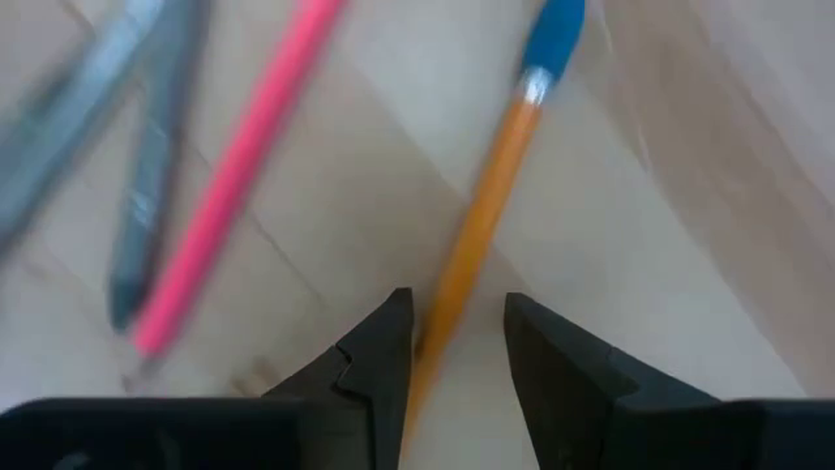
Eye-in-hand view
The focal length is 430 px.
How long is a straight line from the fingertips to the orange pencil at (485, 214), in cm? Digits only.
2.6

